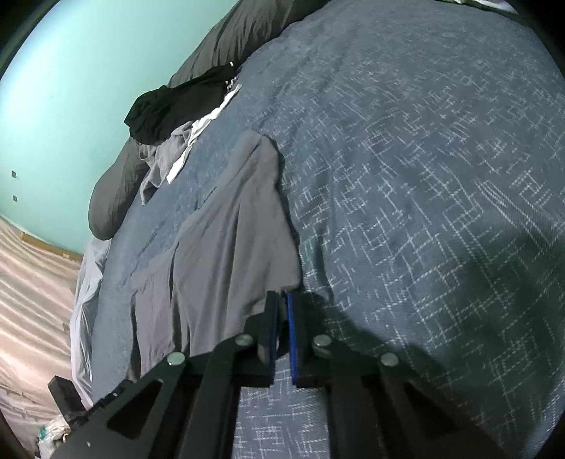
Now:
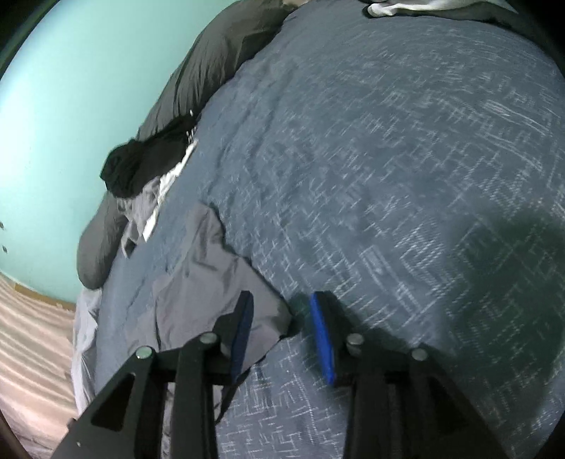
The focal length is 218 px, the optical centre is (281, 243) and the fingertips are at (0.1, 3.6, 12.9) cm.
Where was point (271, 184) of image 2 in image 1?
[353, 114]
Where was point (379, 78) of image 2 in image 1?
[462, 47]
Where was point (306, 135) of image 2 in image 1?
[388, 79]
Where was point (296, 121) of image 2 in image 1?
[375, 66]
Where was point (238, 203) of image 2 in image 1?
[306, 132]
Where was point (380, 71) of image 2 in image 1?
[462, 42]
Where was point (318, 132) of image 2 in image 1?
[403, 77]
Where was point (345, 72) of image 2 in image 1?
[424, 36]
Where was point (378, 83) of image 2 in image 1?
[462, 51]
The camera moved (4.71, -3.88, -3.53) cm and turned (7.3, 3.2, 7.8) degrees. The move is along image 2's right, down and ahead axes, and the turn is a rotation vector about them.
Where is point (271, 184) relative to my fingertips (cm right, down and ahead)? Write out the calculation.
Match in image 1: (353, 114)
Lens distortion: too large to triangulate
Depth ≈ 20.5 cm
Right of the camera = (x − centre x) × depth / focal length = (271 − 281) × 20.5 / 218 = -0.9 cm
Down from the camera = (y − centre y) × depth / focal length = (184 − 243) × 20.5 / 218 = -5.5 cm
Offset = (right, down, depth) − fingertips = (-0.9, -5.5, 20.5) − (0.1, 3.6, 12.9) = (-1.0, -9.1, 7.6) cm
Between the fingers? no
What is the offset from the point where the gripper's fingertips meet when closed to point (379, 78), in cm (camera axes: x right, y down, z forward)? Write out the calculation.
Match in image 1: (462, 47)
Lens distortion: too large to triangulate
Depth ≈ 14.8 cm
Right of the camera ≈ 9.4 cm
Down from the camera ≈ -15.8 cm
Offset = (right, down, depth) − fingertips = (9.4, -15.8, 14.8) − (0.1, 3.6, 12.9) = (9.3, -19.4, 1.9) cm
Between the fingers? no
